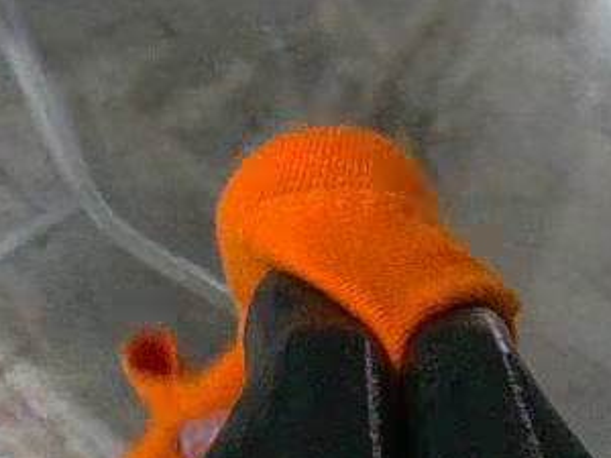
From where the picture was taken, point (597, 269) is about 106.5 cm away.
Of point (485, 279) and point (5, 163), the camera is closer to point (485, 279).
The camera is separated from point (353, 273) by 8.4 cm.
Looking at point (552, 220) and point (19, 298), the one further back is point (552, 220).
